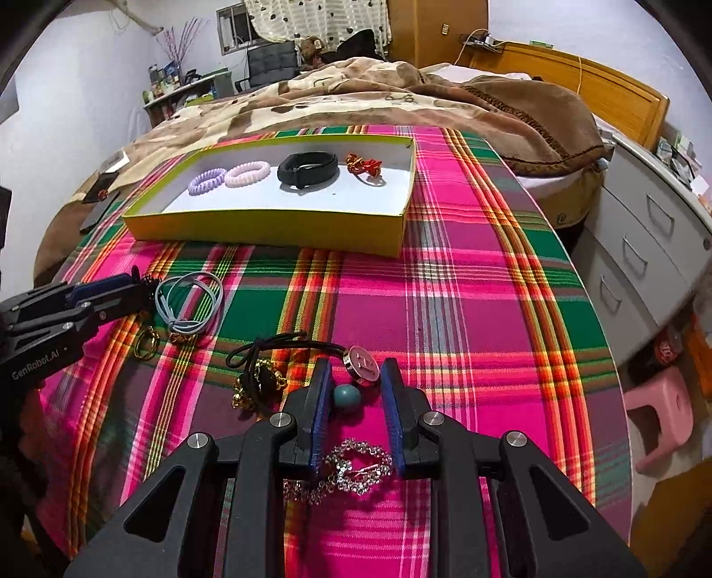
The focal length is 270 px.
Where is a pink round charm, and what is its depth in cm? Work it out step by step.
Position in the image: (364, 363)
Edge pixels: (348, 349), (375, 382)
Span in pixels = √((375 - 348)² + (382 - 349)²) = 43 px
Real span ≈ 1.9 cm
Depth = focal length · real span / span in pixels = 270 · 1.9 / 43 = 11.9 cm
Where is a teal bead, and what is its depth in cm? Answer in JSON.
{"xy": [347, 397], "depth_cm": 11.2}
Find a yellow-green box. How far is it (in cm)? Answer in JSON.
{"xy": [267, 229], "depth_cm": 17.8}
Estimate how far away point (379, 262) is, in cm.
17.4
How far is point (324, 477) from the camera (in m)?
0.090
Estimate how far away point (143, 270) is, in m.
0.190
